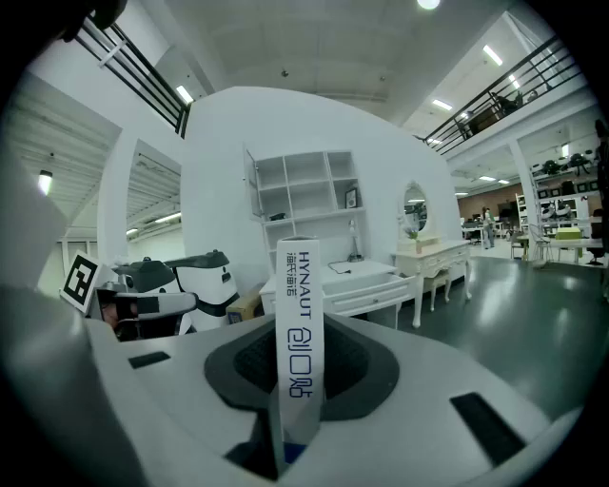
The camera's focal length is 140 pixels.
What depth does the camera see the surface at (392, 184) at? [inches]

About 59.5 in from the camera.

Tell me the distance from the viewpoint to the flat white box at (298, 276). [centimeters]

The flat white box at (298, 276) sits about 8.7 cm away.

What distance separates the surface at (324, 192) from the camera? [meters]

About 1.492 m from the camera.

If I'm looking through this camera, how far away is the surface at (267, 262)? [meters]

Depth: 1.278 m.

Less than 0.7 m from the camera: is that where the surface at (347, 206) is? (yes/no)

no

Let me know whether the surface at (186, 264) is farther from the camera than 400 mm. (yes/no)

yes

